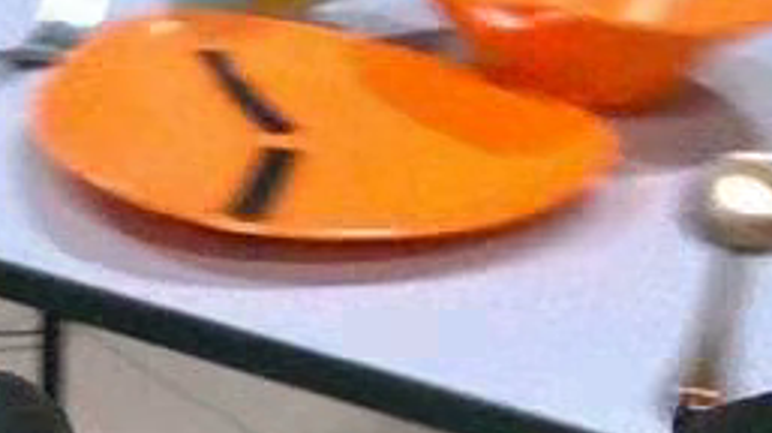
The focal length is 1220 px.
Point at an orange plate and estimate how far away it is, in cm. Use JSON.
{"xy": [238, 124], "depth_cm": 49.5}
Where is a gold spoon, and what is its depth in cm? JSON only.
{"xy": [746, 208], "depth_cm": 43.5}
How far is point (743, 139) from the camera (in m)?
0.520
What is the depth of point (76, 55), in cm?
51.5
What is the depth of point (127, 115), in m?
0.484
